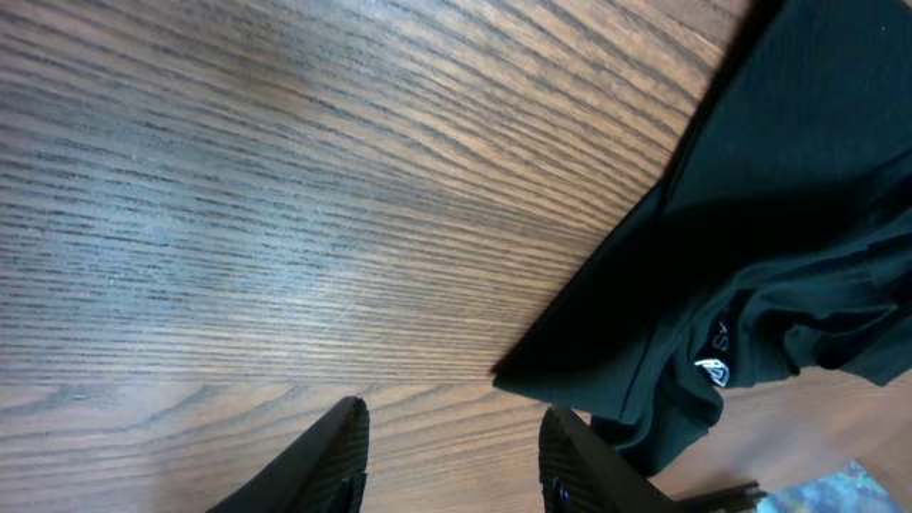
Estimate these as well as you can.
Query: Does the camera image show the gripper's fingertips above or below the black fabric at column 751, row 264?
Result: below
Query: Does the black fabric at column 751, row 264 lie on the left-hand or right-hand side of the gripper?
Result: right
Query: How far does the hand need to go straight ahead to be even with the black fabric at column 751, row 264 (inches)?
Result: 4.2 in
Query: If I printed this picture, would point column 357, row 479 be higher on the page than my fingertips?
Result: no
